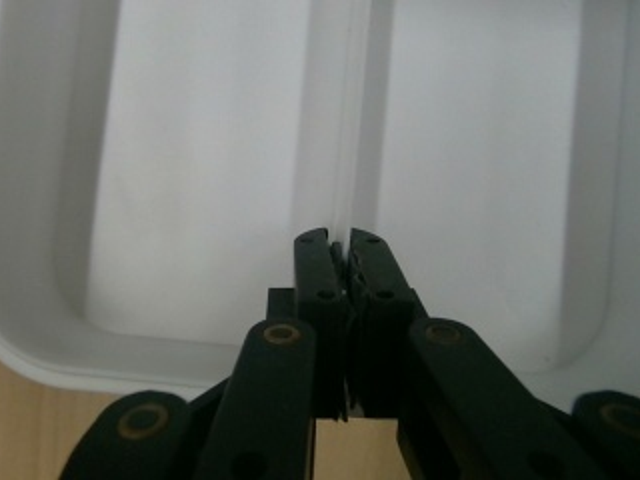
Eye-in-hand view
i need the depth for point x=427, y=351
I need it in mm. 71 mm
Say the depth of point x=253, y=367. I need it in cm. 6.5 cm
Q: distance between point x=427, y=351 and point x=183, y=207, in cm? 15.5 cm
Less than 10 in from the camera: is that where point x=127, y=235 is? Yes
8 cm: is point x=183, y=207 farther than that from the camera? Yes
